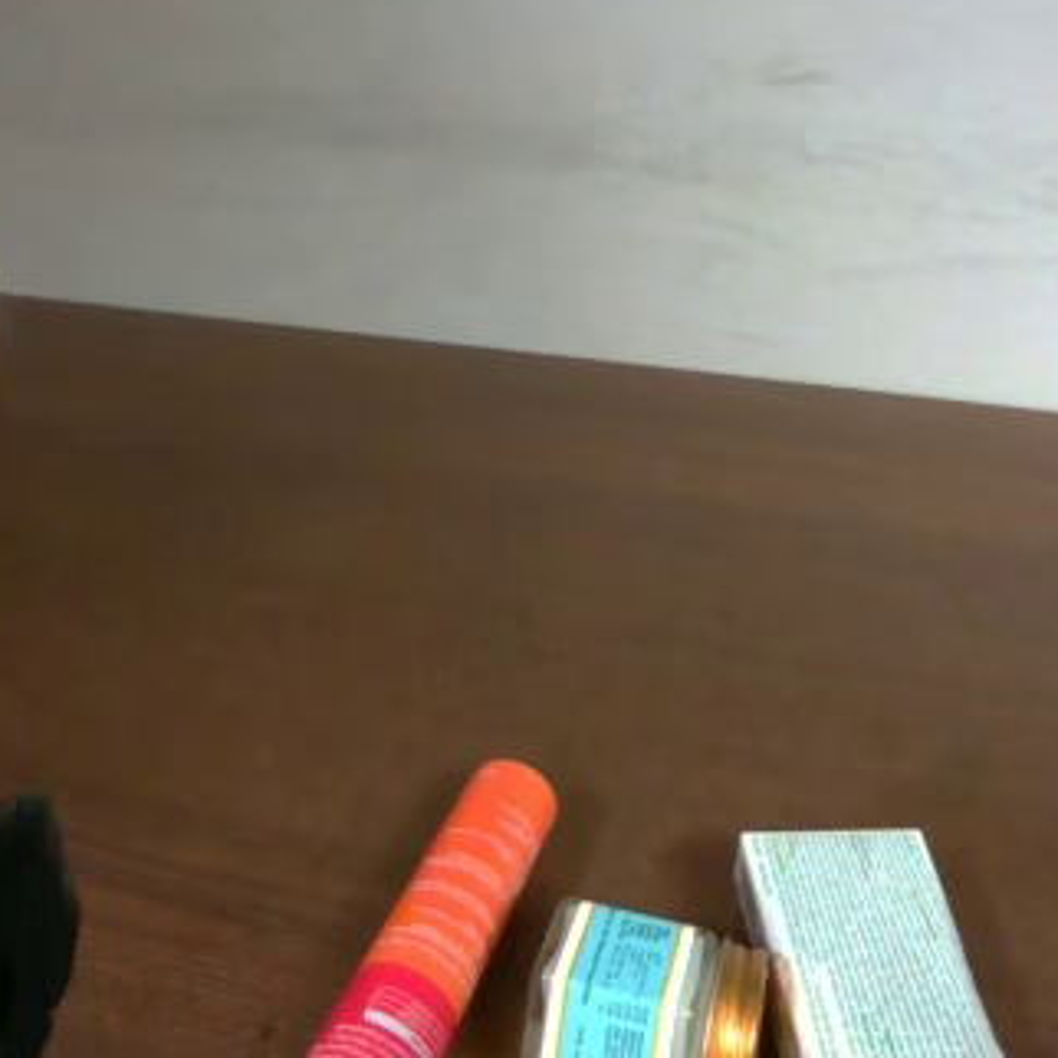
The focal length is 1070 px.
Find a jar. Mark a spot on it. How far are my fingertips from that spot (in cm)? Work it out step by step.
Where the fingertips would meet: pixel (589, 847), depth ≈ 9.5 cm
Jar: pixel (648, 990), depth ≈ 23.8 cm
Forward = object depth - fingertip depth = 23.8 - 9.5 = 14.3 cm
Right of the fingertips ≈ 1.2 cm
Down from the fingertips ≈ 8.3 cm
Straight-line distance = sqrt(forward^2 + right^2 + down^2) = sqrt(14.3^2 + 1.2^2 + 8.3^2) = 16.6 cm
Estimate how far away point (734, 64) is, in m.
0.554
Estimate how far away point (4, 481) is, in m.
0.503
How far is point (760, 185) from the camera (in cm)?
58.0
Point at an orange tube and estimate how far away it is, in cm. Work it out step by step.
Position in the image: (415, 980)
Opposite edges: (401, 901), (486, 951)
Apparent size = sqrt((486 - 401)^2 + (951 - 901)^2) = 99 px
Actual size ≈ 2.4 cm
Depth = focal length * actual size / apparent size = 1070 * 2.4 / 99 = 25.9 cm
